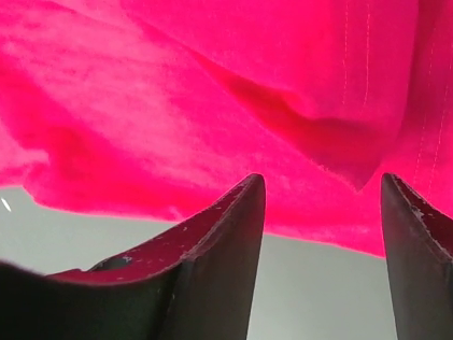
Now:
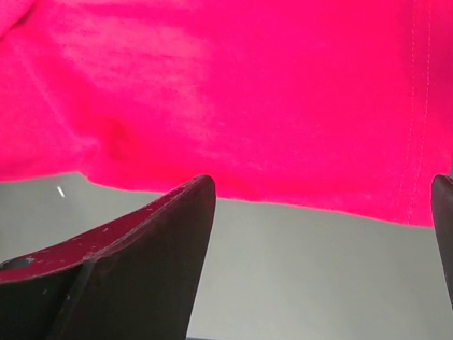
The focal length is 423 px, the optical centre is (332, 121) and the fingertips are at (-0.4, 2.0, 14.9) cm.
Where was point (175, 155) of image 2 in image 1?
[141, 173]
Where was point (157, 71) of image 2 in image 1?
[120, 76]
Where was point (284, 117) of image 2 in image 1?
[270, 137]
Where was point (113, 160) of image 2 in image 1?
[65, 177]
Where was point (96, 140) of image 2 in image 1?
[44, 153]
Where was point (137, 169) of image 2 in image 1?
[94, 189]
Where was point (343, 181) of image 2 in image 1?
[337, 212]
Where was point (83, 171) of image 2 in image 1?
[28, 188]
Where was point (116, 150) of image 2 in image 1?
[69, 165]
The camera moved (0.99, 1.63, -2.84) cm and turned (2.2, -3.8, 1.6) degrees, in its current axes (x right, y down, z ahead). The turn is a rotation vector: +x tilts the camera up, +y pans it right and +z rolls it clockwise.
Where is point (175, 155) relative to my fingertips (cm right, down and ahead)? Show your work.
In image 1: (141, 173)
Lens distortion: small
Without the rotation = (141, 173) rotated by (-2.2, 3.8, -1.6) degrees = (175, 193)
Parallax in y = 193 − 155 = 38 px
Pixels from centre = 193 − 121 = 72 px
Depth = (focal length × move down − pixels from centre × move ahead) / parallax = (423 × 1.63 − 72 × (-2.84)) / 38 = (689.49 − (-204.48)) / 38 = 893.97 / 38 = 23.5 cm
Right of the camera = (x − centre x) × depth / focal length = (175 − 332) × 23.5 / 423 = -8.7 cm
Down from the camera = (y − centre y) × depth / focal length = (155 − 121) × 23.5 / 423 = 1.9 cm
Offset = (right, down, depth) − fingertips = (-8.7, 1.9, 23.5) − (-0.4, 2.0, 14.9) = (-8.3, -0.1, 8.6) cm
Between the fingers? no
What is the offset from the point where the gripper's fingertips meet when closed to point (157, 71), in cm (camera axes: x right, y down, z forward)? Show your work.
In image 1: (120, 76)
Lens distortion: small
Without the rotation = (120, 76) rotated by (-2.2, 3.8, -1.6) degrees = (154, 99)
Parallax in y = 99 − 71 = 28 px
Pixels from centre = 99 − 121 = -22 px
Depth = (focal length × move down − pixels from centre × move ahead) / parallax = (423 × 1.63 − (-22) × (-2.84)) / 28 = (689.49 − 62.48) / 28 = 627.01 / 28 = 22.4 cm
Right of the camera = (x − centre x) × depth / focal length = (157 − 332) × 22.4 / 423 = -9.3 cm
Down from the camera = (y − centre y) × depth / focal length = (71 − 121) × 22.4 / 423 = -2.6 cm
Offset = (right, down, depth) − fingertips = (-9.3, -2.6, 22.4) − (-0.4, 2.0, 14.9) = (-8.9, -4.6, 7.5) cm
Between the fingers? no
